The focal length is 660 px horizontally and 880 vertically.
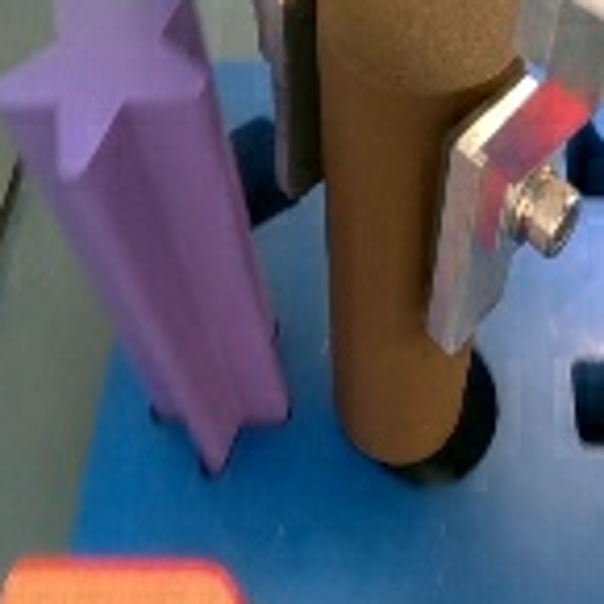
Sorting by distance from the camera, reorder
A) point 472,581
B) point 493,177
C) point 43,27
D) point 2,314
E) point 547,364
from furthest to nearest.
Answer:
1. point 43,27
2. point 2,314
3. point 547,364
4. point 472,581
5. point 493,177

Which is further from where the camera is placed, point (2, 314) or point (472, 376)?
point (2, 314)

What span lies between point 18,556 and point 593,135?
0.249 metres

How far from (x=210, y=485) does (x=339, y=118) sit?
10.2 cm

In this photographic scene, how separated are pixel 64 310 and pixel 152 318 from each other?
0.541 feet

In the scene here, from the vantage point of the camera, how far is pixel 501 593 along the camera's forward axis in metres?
0.173

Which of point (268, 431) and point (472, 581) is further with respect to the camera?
point (268, 431)

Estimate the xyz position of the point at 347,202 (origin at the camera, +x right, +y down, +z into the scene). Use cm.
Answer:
(1.0, -1.6, 14.7)

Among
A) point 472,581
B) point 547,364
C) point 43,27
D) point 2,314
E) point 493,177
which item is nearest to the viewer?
point 493,177

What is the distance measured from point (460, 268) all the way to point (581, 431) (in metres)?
0.117

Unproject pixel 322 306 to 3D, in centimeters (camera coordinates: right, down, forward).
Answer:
(0.7, 0.1, 22.2)

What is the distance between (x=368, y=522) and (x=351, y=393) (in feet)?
0.095

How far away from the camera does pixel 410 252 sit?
148 millimetres

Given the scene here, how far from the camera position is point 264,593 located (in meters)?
0.183

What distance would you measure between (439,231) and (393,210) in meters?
0.010

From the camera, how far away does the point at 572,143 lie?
252 millimetres

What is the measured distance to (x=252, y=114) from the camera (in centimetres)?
26.6

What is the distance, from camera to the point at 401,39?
130 mm

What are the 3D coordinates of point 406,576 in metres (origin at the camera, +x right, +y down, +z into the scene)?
(0.029, 0.058, 0.179)

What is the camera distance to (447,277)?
0.447ft

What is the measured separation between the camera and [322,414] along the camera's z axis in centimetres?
20.4

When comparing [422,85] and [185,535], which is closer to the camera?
[422,85]

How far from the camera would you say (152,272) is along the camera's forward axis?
0.147m
